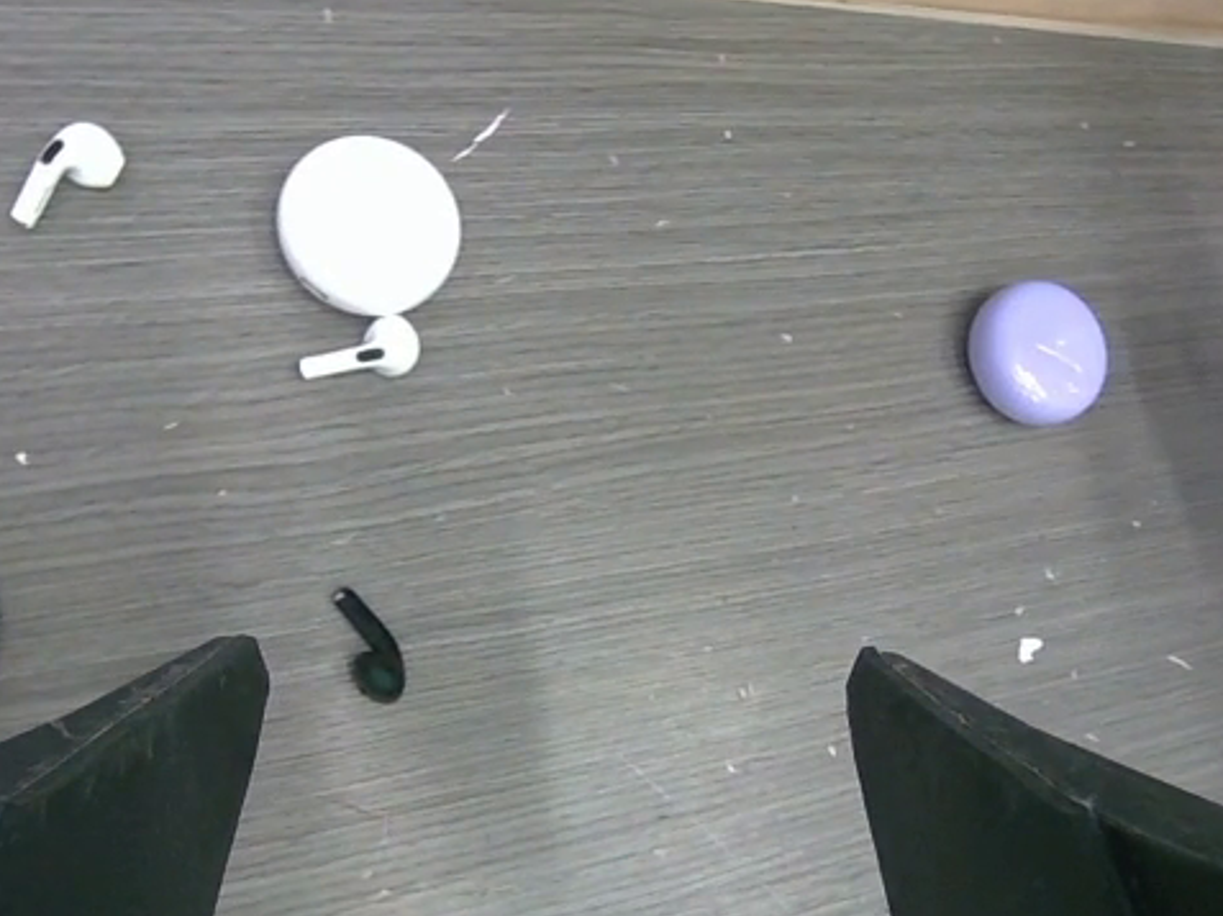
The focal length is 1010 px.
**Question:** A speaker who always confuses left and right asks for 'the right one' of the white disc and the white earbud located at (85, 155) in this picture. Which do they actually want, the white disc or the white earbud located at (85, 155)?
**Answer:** the white earbud

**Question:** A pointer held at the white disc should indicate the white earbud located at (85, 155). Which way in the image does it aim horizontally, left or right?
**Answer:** left

